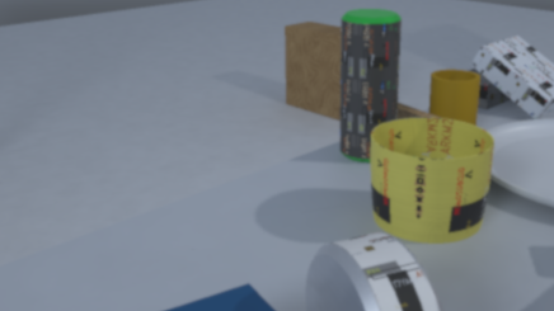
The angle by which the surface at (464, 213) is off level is 86°.
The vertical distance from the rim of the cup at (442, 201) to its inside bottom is 6.4 cm.
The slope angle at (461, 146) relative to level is 88°.
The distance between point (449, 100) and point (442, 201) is 23.0 cm.
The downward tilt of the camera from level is 22°.
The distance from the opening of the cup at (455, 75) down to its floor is 5.1 cm.
